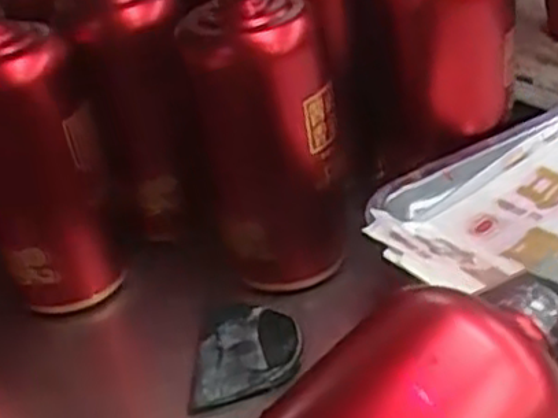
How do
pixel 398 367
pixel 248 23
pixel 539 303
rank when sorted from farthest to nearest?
pixel 248 23 → pixel 539 303 → pixel 398 367

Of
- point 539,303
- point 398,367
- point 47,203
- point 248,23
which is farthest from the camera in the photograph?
point 47,203

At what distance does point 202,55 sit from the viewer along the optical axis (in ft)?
1.46

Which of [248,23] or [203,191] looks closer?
[248,23]

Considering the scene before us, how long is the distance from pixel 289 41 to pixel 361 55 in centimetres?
8.0

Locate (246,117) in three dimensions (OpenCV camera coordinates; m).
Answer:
(-0.019, -0.052, 0.488)

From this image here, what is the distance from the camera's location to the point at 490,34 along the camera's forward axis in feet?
1.61

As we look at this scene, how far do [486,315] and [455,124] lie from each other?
10.70 inches

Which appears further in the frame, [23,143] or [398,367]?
[23,143]

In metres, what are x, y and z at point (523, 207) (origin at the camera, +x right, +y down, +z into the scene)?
(0.133, -0.001, 0.466)

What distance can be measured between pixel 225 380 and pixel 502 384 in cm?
21.4

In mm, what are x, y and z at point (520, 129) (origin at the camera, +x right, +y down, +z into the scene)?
(145, -48, 516)

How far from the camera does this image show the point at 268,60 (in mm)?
445

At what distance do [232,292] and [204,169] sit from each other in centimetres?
7.8

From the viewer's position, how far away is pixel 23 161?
19.74 inches

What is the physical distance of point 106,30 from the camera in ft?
1.68

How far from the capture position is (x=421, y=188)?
476 mm

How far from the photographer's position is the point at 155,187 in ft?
1.80

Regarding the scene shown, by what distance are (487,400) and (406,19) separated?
28.2 cm

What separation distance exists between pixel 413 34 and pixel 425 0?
0.02 meters

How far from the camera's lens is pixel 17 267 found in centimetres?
51.1

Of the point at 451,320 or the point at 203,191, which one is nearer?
the point at 451,320

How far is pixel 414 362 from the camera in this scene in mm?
266
